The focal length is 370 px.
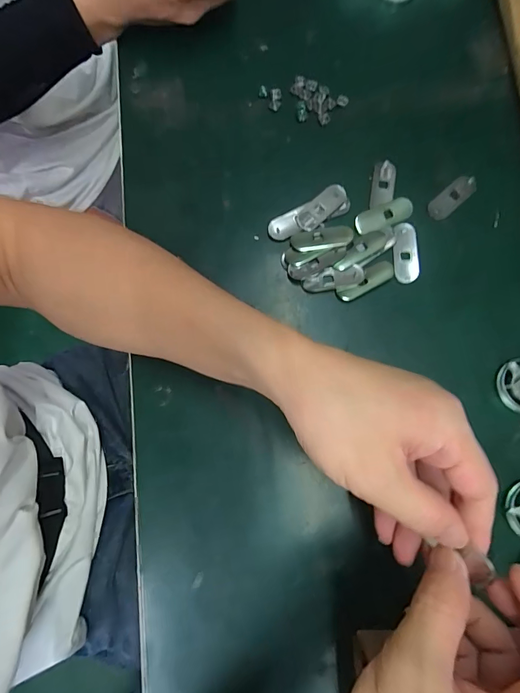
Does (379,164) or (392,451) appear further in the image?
(379,164)

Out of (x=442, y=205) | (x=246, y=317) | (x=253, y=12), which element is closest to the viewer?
(x=246, y=317)

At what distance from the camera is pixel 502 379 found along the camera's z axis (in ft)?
0.897

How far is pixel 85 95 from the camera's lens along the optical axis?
0.480 m

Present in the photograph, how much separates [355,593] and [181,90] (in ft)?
1.431

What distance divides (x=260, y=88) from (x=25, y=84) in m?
0.216

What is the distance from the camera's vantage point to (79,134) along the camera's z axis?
497mm

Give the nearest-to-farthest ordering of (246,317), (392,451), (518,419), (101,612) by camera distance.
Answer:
(392,451)
(246,317)
(518,419)
(101,612)

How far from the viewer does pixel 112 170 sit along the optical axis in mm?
543

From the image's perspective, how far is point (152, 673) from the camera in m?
0.238

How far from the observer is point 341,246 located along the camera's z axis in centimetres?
29.7

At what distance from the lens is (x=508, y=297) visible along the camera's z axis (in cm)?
29.0

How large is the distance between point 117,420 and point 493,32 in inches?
21.91

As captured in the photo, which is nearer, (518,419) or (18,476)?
(518,419)

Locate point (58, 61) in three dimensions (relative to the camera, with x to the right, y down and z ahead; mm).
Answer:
(-185, -262, 336)

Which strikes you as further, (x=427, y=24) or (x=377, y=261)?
(x=427, y=24)

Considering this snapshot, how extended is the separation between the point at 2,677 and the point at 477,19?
0.688m

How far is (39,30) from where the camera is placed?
0.320 meters

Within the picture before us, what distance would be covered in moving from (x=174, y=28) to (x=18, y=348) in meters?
0.390

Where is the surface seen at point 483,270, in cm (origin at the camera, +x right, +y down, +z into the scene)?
(18.1, -6.2, 29.7)

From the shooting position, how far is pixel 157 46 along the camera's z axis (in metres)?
0.335

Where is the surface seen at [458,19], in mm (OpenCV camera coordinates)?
(191, -314, 352)

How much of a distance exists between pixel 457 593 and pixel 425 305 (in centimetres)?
20.0
